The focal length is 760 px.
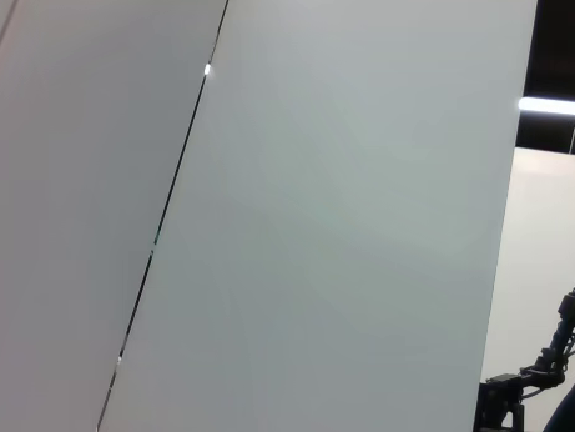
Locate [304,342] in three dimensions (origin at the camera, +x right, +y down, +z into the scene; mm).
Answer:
(20, 144, 856)

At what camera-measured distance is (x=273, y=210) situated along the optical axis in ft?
2.97

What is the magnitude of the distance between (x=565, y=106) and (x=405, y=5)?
11.468ft

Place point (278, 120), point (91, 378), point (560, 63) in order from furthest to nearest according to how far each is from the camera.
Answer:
point (560, 63) → point (278, 120) → point (91, 378)

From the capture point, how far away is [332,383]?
0.84 m

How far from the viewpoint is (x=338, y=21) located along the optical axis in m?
0.98

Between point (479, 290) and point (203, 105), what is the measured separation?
399 millimetres

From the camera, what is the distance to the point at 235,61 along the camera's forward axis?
0.97 metres

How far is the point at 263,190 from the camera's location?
91.3 centimetres

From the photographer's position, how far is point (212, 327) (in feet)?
2.83

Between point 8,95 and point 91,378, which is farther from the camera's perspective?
point 91,378

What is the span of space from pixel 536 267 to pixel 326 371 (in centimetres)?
250.2

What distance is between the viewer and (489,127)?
936 millimetres

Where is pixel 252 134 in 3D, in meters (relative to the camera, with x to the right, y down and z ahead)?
(-0.043, -0.100, 0.936)

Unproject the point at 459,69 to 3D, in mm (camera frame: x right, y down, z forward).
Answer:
(215, -183, 962)

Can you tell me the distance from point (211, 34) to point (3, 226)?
47.0cm

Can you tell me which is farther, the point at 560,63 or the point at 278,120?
the point at 560,63

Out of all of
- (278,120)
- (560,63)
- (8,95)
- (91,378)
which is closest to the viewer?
(8,95)

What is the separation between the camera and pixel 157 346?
2.808 ft

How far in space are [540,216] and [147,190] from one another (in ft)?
8.80

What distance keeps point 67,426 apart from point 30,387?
112 mm

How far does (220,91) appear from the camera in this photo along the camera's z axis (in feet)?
3.13
